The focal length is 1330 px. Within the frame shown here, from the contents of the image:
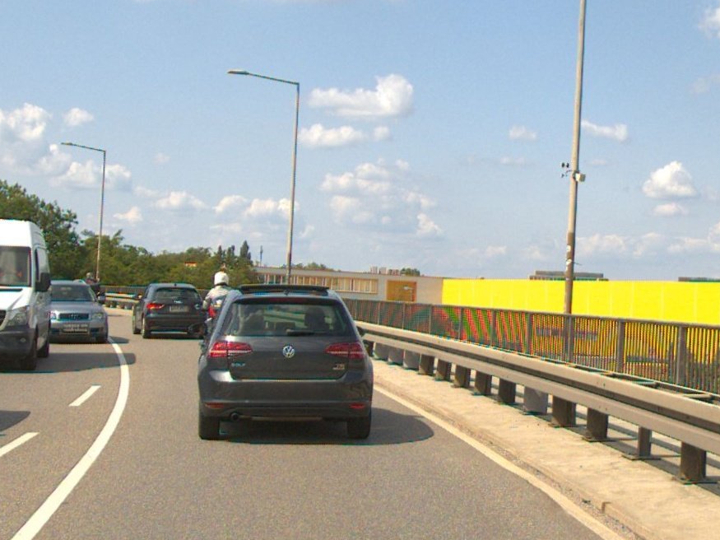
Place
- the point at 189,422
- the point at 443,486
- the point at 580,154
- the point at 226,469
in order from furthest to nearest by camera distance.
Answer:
the point at 580,154 > the point at 189,422 > the point at 226,469 > the point at 443,486

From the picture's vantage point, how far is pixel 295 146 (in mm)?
49229

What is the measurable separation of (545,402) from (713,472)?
5.15 metres

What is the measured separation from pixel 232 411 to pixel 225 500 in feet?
9.42

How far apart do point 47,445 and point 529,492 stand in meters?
5.01

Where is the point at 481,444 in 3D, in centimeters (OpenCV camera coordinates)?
(117, 159, 1269)

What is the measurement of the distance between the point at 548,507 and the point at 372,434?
3.77 m

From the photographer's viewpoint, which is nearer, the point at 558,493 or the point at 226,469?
the point at 558,493

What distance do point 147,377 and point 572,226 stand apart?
812cm

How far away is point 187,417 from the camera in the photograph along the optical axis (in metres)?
15.2

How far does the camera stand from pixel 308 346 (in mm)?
12158

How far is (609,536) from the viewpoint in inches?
317

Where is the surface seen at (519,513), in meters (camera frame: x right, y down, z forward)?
(1.06, 1.54, 8.81)

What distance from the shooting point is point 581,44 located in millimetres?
23979

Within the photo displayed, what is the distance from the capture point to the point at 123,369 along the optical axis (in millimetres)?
22814

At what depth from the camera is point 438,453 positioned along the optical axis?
39.5ft

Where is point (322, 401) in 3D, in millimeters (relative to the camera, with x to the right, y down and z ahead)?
(-330, 1129, 11974)

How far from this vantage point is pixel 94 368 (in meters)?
23.0

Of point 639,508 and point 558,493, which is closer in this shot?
point 639,508

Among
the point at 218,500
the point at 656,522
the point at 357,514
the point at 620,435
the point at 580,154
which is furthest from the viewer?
the point at 580,154

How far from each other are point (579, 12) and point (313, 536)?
693 inches

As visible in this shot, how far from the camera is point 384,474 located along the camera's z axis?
418 inches

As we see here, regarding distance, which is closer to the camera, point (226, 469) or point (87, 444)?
point (226, 469)
